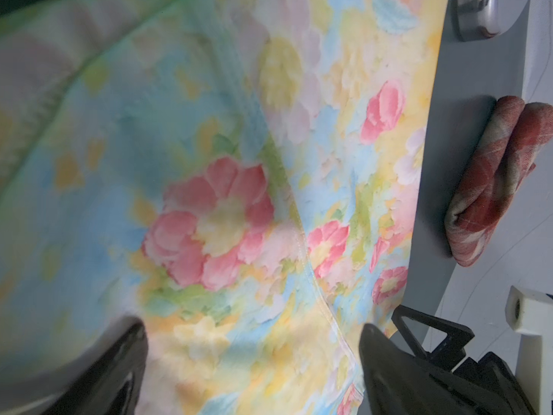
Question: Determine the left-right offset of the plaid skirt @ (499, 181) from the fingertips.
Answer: right: 13.2 in

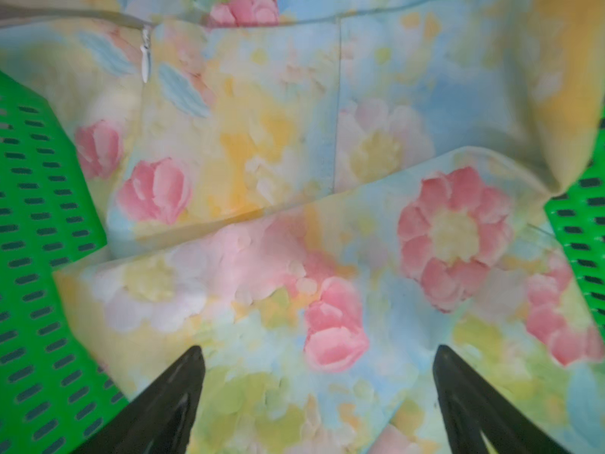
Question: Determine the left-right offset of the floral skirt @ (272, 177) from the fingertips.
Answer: left: 1.0 in

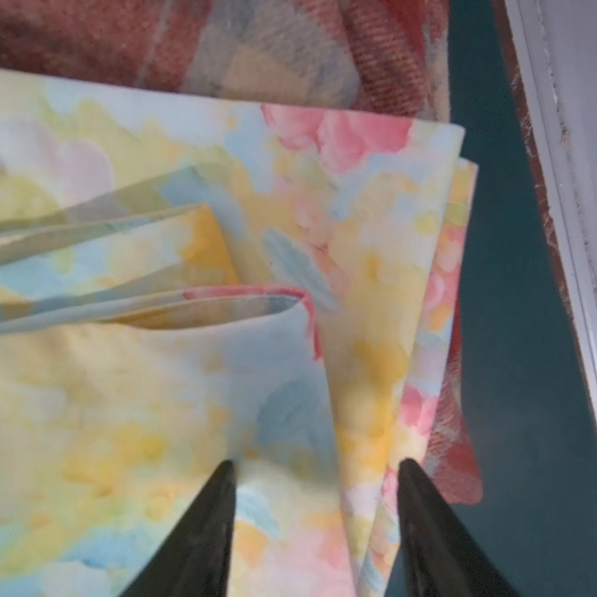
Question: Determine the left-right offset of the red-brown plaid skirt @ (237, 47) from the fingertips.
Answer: left: 0.8 in

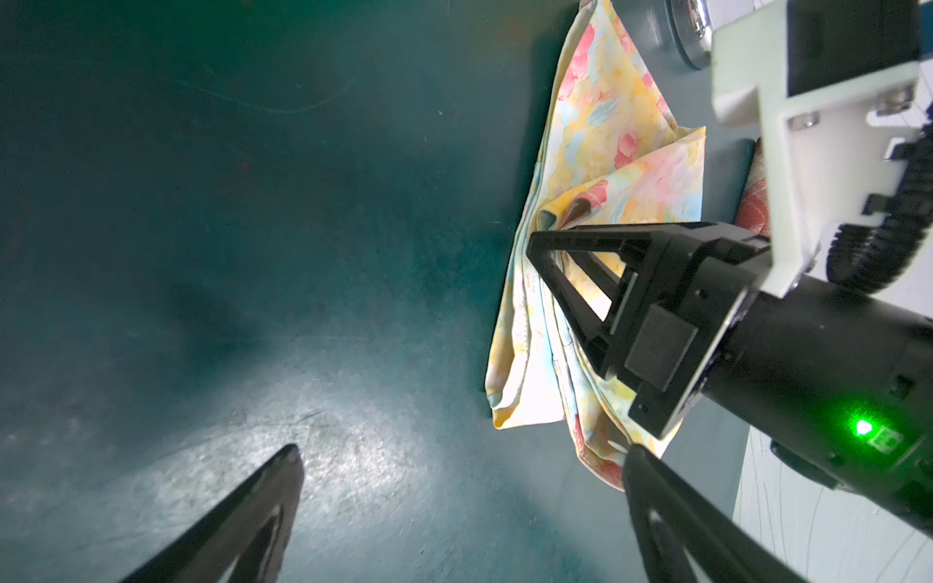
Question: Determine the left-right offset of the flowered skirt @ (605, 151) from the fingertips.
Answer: right: 3.7 in

